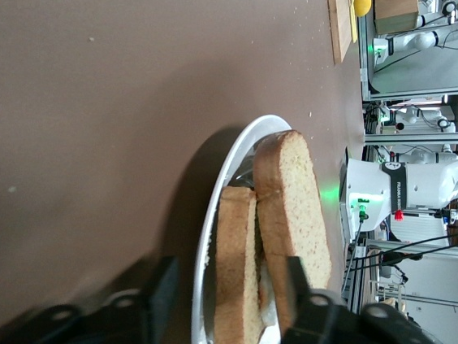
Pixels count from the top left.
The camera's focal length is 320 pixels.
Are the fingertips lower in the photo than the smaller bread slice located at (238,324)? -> No.
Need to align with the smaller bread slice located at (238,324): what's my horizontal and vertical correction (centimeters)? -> Right 0.4 cm, then down 2.8 cm.
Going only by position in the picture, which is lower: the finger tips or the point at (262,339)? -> The point at (262,339).
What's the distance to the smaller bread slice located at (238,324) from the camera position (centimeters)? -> About 16.5 cm.
